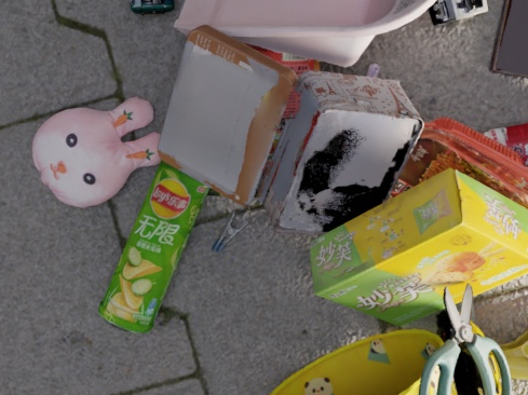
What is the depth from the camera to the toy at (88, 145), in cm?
120.6
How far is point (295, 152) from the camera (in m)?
1.029
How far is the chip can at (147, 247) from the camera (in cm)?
119.9
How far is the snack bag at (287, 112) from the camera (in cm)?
119.1
